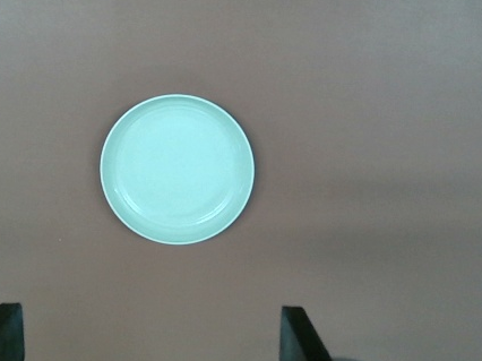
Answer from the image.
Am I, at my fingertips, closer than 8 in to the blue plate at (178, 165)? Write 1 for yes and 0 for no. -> 0
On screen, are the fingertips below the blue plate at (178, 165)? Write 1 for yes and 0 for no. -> 1
